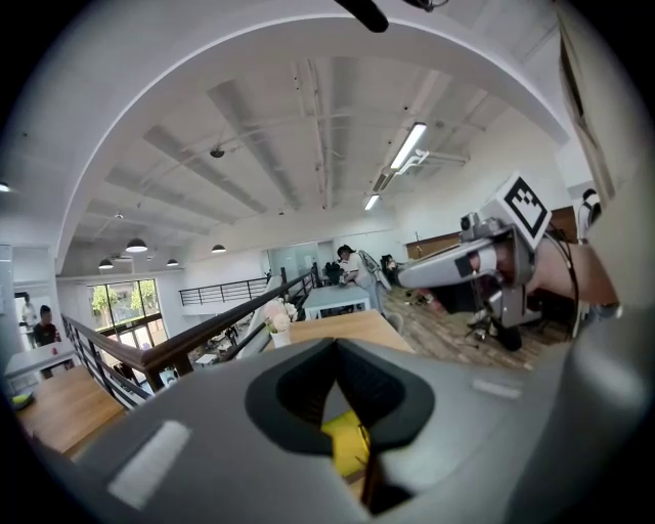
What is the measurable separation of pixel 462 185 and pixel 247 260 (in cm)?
707.4

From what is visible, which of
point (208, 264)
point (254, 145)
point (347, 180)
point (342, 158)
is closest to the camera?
point (254, 145)

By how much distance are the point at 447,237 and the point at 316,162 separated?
3.72 meters

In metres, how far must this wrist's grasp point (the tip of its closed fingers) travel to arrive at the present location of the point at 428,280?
0.10

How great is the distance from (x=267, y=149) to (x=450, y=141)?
3743 millimetres

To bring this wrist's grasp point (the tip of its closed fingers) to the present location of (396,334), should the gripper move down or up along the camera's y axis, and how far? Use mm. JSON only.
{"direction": "down", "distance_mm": 358}

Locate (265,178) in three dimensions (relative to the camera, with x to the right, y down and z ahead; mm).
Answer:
(-1773, -2250, 3728)

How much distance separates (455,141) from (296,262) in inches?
232.91

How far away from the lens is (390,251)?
5749 mm

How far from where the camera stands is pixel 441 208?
344.2cm

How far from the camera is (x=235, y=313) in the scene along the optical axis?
2.772 feet

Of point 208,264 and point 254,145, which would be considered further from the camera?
point 208,264

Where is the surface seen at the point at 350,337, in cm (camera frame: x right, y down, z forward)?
(11.8, 45.9, 87.2)

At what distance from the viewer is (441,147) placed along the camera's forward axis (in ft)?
7.95

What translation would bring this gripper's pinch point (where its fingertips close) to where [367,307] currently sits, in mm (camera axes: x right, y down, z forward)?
(427, 492, 1637)

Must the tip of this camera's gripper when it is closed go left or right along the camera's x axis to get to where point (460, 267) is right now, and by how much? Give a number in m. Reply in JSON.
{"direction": "right", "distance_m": 0.114}

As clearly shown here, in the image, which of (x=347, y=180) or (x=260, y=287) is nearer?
(x=347, y=180)

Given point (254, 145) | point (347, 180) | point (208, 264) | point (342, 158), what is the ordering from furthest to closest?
point (208, 264) > point (347, 180) > point (342, 158) > point (254, 145)

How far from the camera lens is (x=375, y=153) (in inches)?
117.51

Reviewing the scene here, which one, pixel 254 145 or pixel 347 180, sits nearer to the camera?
pixel 254 145

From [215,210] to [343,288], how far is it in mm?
5386

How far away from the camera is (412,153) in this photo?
228.5cm

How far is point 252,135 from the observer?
6.929 feet

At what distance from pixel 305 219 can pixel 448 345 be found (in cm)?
550.2

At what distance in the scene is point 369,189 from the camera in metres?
4.97

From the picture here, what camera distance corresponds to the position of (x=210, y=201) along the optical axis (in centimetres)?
400.8

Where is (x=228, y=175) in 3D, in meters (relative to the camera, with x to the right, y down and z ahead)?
(-2.567, -2.160, 3.181)
